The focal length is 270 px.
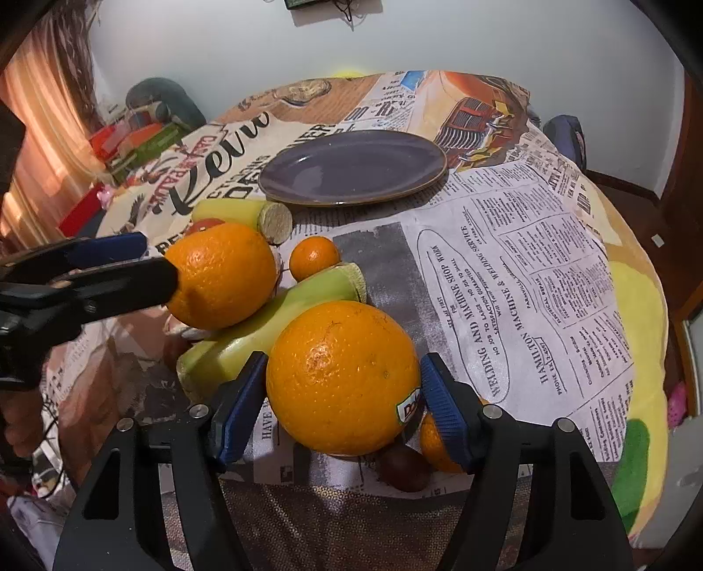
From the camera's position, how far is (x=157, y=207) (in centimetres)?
30.1

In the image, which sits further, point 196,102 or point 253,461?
point 196,102

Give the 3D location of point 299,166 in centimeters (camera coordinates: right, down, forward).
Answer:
(-5.0, -14.2, 28.4)

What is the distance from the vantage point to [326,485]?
0.10 meters

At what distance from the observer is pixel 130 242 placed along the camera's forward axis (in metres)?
0.13

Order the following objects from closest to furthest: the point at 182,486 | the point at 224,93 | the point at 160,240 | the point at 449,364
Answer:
1. the point at 182,486
2. the point at 449,364
3. the point at 160,240
4. the point at 224,93

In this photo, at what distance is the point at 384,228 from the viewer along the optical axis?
204 mm

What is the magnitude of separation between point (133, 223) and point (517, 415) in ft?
1.60

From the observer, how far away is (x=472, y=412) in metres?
0.07

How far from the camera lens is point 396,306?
0.531 ft

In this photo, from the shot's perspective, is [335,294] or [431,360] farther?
[335,294]

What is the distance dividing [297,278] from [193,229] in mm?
98

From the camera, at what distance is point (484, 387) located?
0.12m

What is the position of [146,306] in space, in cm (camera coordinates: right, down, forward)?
(-7.5, 0.6, 8.4)

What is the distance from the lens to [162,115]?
1.05 metres

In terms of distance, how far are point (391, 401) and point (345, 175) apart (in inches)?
9.27

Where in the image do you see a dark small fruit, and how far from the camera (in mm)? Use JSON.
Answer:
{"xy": [404, 470], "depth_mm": 98}

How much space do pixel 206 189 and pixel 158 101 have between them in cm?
144.0
